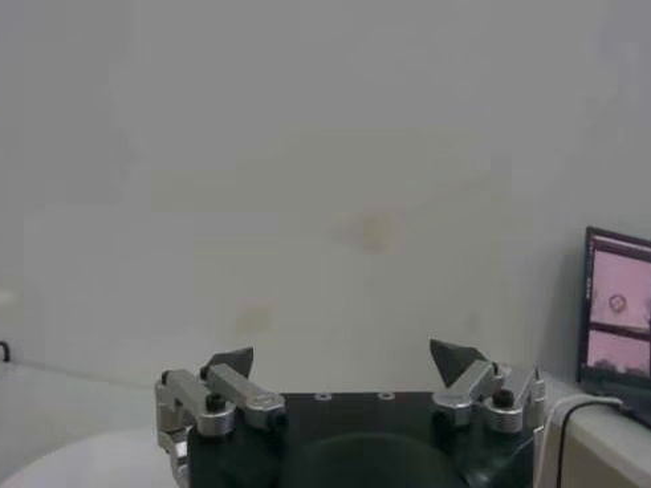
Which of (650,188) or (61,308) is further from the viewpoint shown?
(650,188)

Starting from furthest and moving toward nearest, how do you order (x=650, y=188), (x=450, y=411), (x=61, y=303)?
(x=650, y=188) > (x=61, y=303) > (x=450, y=411)

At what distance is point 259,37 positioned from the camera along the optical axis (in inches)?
26.74

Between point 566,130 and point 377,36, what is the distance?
13.82 inches

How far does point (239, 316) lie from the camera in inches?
27.26

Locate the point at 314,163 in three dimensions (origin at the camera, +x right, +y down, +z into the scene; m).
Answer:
(-0.017, -0.126, 0.694)

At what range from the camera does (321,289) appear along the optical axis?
70.3 centimetres

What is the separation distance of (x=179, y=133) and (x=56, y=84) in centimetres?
20.9

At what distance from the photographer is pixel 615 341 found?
0.67m

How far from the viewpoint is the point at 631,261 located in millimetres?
707

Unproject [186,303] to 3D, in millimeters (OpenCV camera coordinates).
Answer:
(-219, 93, 685)

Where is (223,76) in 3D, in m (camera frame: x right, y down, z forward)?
(-0.158, -0.259, 0.679)

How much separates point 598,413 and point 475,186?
1.205ft

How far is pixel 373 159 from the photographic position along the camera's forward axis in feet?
2.30

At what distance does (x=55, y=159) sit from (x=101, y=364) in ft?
1.08

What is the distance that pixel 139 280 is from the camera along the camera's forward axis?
678 millimetres

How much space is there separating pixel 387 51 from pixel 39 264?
63.8cm

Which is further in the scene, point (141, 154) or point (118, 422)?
point (141, 154)

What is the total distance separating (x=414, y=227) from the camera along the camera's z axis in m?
0.71

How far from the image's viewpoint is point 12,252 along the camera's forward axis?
2.187ft

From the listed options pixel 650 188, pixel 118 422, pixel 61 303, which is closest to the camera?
pixel 118 422

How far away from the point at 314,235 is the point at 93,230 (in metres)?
0.34

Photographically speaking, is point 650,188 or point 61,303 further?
point 650,188
